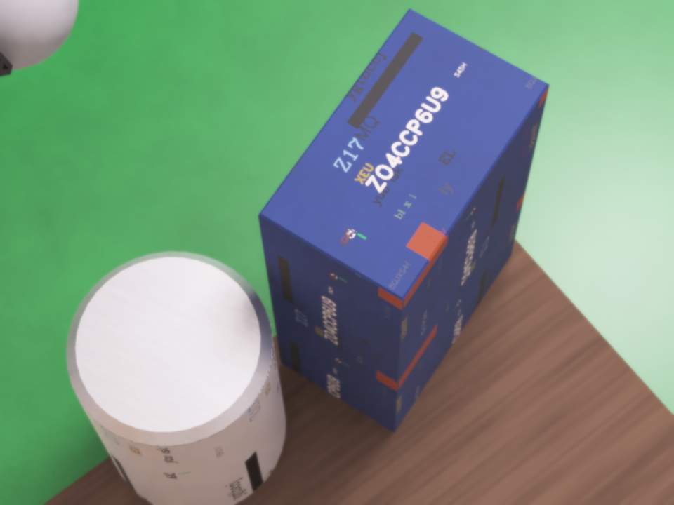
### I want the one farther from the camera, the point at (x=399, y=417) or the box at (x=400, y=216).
point at (x=399, y=417)

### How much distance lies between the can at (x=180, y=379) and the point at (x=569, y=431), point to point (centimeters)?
18.7

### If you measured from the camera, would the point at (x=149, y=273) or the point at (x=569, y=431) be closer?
point at (x=149, y=273)

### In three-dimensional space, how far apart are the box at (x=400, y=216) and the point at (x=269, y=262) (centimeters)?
6.1

